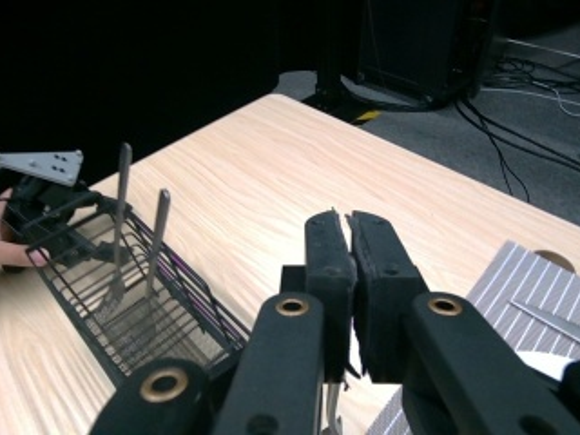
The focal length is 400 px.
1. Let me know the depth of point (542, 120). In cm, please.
168.0cm
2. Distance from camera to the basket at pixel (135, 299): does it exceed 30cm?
yes
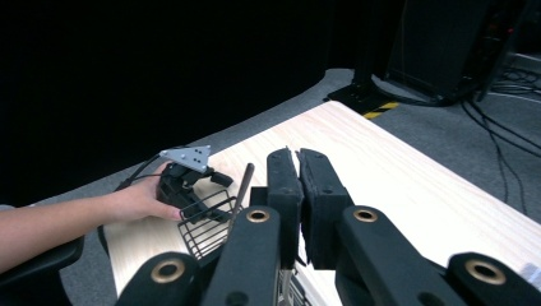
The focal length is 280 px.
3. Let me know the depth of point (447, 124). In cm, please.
154.7cm
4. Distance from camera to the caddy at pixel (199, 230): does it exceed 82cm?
no
